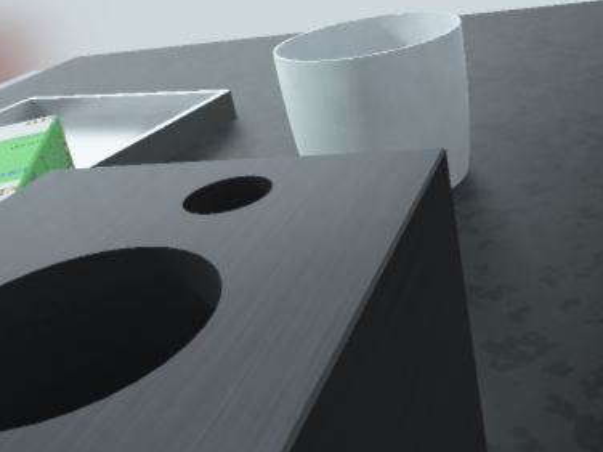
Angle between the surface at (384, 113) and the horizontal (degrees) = 88°
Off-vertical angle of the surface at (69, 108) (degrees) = 2°
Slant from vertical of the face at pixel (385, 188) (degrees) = 90°
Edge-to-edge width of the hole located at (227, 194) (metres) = 0.015 m
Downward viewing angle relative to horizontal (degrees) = 24°
